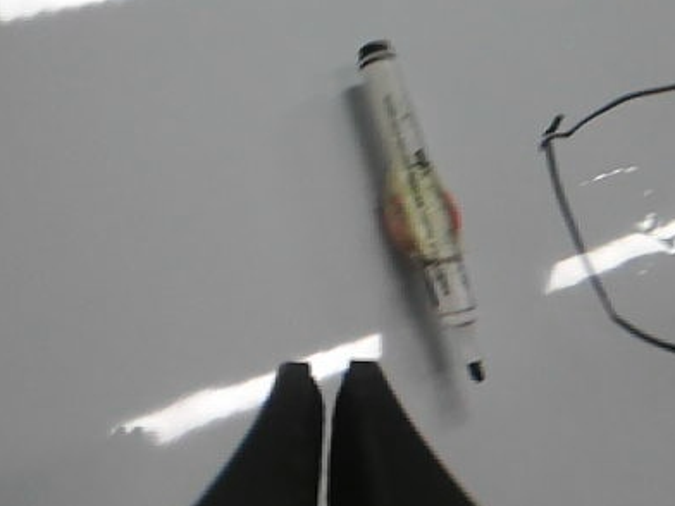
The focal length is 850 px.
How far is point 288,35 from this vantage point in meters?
0.34

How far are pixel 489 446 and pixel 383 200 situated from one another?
0.334ft

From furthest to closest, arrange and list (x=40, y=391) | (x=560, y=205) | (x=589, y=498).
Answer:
1. (x=560, y=205)
2. (x=589, y=498)
3. (x=40, y=391)

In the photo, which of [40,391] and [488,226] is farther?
[488,226]

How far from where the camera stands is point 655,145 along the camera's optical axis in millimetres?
387

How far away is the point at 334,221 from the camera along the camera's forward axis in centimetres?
33.0

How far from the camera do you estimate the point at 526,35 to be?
1.238ft

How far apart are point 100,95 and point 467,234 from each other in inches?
6.07

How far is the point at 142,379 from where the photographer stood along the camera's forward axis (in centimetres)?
29.6

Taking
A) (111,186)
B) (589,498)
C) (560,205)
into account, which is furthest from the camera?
(560,205)

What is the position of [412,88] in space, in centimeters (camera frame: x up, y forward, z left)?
(6.9, 35.3, -3.2)

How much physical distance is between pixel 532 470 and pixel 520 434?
0.045 feet

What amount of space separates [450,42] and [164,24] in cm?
12.3

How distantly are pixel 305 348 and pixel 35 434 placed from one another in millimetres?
96

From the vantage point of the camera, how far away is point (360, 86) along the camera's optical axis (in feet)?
1.13

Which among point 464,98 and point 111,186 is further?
point 464,98

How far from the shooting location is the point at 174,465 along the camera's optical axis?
294mm

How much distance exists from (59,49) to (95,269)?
8.4cm

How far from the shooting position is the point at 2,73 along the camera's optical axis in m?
0.30

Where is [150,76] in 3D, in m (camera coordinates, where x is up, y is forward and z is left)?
(0.067, 0.318, 0.071)

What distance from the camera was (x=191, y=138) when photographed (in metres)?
0.32

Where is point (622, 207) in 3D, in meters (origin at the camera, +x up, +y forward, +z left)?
(0.020, 0.374, -0.125)
